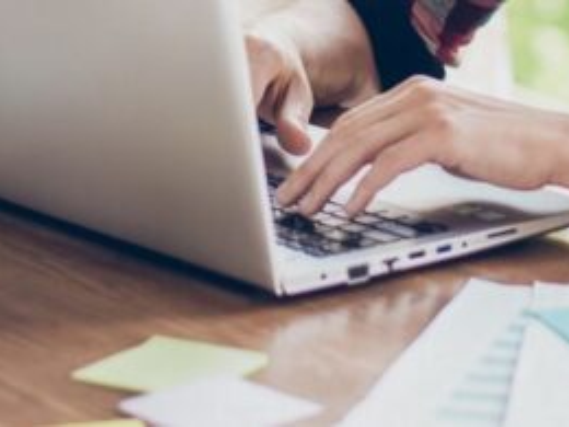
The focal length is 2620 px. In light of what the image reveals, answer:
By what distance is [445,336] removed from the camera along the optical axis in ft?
4.17

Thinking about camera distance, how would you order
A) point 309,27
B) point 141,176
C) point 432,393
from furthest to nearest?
point 309,27 > point 141,176 > point 432,393

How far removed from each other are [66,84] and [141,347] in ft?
0.68

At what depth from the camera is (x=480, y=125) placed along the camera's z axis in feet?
4.87

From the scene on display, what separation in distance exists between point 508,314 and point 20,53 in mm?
321

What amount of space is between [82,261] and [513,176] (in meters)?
0.25

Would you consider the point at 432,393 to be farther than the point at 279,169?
No

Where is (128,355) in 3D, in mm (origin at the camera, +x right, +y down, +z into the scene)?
(-74, 68, 1246)

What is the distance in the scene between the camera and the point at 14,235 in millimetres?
1494

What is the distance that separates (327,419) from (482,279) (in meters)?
0.25

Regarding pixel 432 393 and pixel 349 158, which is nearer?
pixel 432 393

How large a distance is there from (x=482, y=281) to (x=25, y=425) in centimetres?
32

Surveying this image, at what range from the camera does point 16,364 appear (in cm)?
124

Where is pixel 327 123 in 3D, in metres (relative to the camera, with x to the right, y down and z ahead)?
(0.03, -0.06, 1.84)

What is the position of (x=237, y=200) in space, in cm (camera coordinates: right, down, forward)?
(-2, -1, 133)

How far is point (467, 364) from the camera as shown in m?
1.22

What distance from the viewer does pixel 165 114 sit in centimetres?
135

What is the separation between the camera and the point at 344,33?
1.90 metres

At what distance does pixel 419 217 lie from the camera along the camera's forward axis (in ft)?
4.85

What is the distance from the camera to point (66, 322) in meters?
1.31

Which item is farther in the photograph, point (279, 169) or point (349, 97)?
point (349, 97)

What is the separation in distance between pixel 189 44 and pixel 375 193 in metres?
0.21

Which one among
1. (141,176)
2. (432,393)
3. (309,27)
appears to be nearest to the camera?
(432,393)
